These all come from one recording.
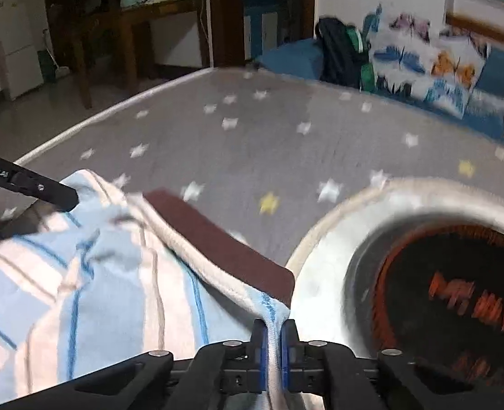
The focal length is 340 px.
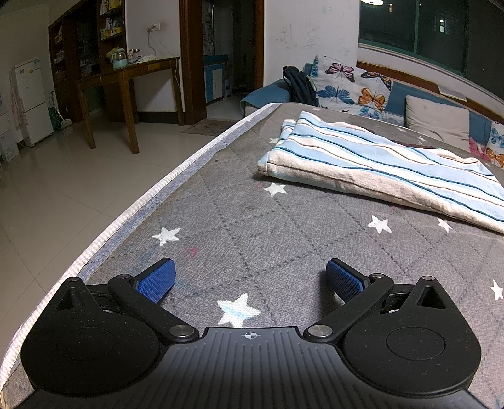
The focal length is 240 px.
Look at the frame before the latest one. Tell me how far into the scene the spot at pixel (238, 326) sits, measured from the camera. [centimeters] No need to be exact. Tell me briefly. Roughly 18 centimetres.
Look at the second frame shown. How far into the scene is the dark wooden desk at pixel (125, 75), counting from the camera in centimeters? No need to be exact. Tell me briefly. Estimated at 141 centimetres.
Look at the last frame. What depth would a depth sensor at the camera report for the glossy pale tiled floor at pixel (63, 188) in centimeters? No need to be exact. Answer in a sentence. It's about 146 centimetres away.
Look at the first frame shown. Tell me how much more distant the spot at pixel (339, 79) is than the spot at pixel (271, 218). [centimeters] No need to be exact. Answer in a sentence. It's 104 centimetres deeper.
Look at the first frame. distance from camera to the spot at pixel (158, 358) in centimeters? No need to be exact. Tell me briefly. About 8 centimetres.
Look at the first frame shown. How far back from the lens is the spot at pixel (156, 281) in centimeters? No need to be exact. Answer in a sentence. I'd estimate 21 centimetres.
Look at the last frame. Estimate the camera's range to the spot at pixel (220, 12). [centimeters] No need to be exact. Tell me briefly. Looks like 282 centimetres.
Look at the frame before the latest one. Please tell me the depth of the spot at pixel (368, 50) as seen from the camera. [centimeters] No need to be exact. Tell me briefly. 150 centimetres from the camera.
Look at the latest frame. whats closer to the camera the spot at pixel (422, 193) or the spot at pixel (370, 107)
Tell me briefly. the spot at pixel (422, 193)
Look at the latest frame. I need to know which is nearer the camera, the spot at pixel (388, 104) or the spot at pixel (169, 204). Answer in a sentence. It's the spot at pixel (169, 204).
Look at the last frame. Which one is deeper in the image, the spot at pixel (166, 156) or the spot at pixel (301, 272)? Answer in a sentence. The spot at pixel (166, 156) sits farther back.
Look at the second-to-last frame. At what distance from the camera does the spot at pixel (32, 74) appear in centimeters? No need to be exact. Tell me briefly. Maybe 347 centimetres.
